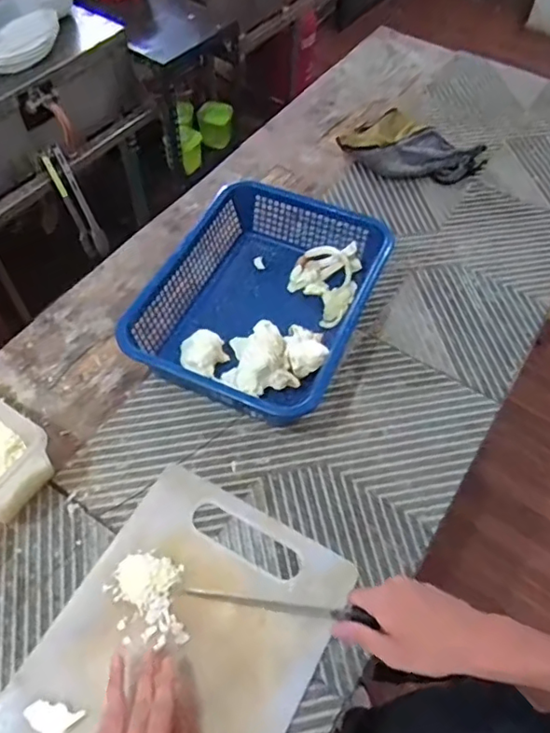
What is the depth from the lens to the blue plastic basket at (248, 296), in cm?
75.4
